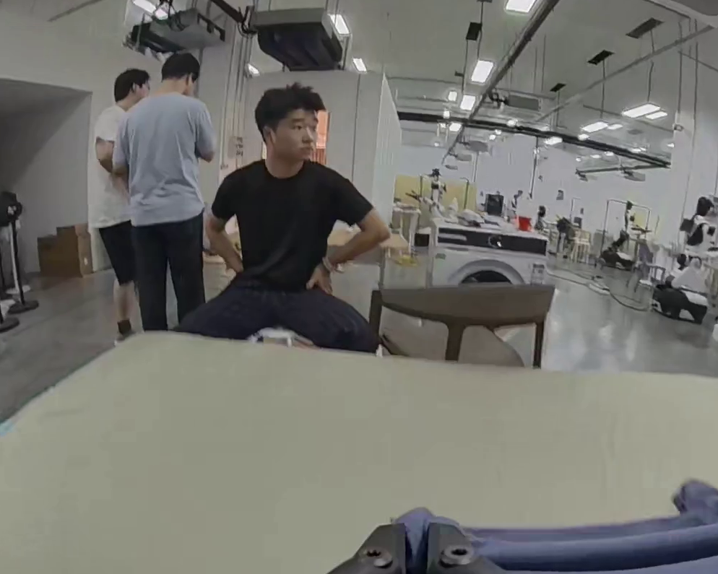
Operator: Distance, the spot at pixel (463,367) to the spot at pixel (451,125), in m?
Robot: 7.355 m
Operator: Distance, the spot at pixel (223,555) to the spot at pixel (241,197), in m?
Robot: 1.305 m
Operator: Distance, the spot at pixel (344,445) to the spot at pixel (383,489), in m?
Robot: 0.127 m
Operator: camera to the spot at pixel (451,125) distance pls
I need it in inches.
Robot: 291.3 in
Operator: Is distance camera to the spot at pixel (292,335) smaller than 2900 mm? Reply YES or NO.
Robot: YES
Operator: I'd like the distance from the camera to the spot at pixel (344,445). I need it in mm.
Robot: 651 mm
